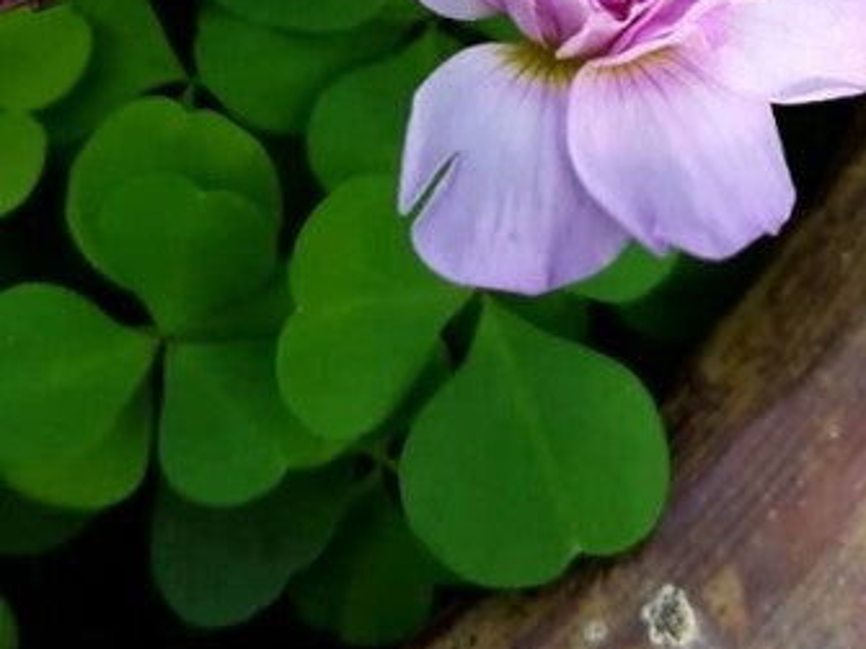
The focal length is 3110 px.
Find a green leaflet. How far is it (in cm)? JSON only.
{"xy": [533, 458], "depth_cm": 21.3}
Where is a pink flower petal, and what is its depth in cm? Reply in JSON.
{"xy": [500, 177], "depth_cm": 18.1}
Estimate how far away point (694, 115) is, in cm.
18.3
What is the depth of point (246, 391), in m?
0.217
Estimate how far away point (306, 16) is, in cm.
22.2
